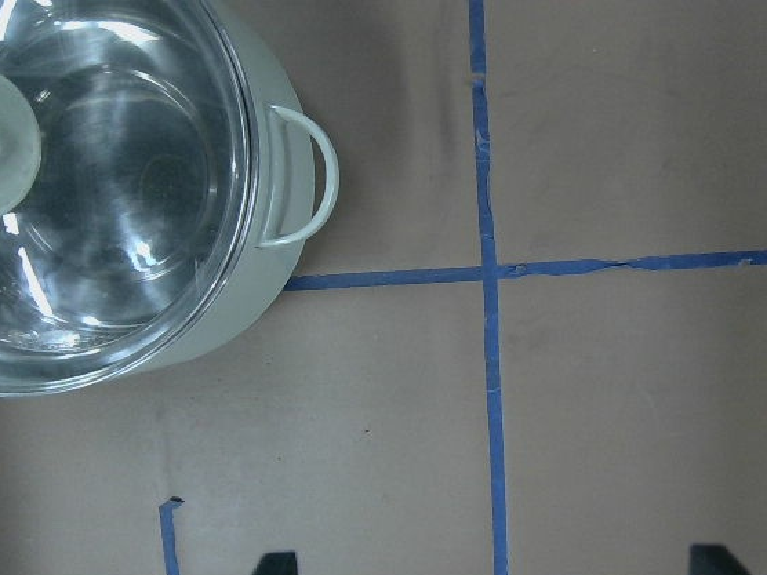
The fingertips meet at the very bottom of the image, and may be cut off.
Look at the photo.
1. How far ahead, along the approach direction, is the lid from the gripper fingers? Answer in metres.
0.256 meters
